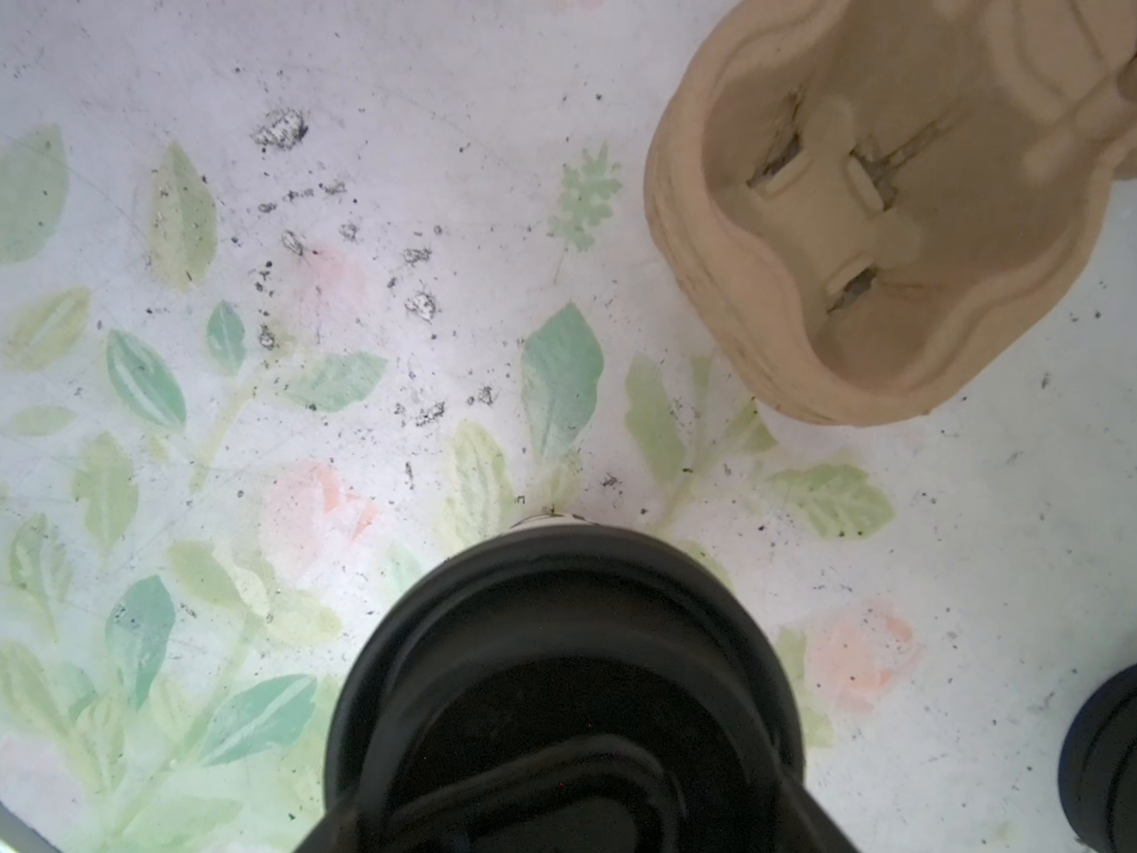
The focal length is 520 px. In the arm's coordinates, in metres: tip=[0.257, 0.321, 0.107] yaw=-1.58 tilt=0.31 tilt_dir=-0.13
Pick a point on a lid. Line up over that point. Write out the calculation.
Lid: at (563, 672)
Spot straight below the gripper: (568, 792)
Error right in the picture ≈ -0.001 m
Error up in the picture ≈ 0.027 m
Picture right, in the arm's axes = (cos(yaw), sin(yaw)) = (cos(-1.58), sin(-1.58)) = (-0.009, -1.000)
Picture up, in the arm's axes = (-sin(yaw), cos(yaw)) = (1.000, -0.009)
Move = error right * picture right + error up * picture up = -0.001 * (-0.009, -1.000) + 0.027 * (1.000, -0.009) = (0.027, 0.001) m
Target = tip + move = (0.257, 0.321) + (0.027, 0.001) = (0.284, 0.322) m
Distance to move = sqrt(0.027^2 + 0.001^2) = 0.027 m
Lined up already (within 0.02 m)? 0.027 >= 0.02, so no
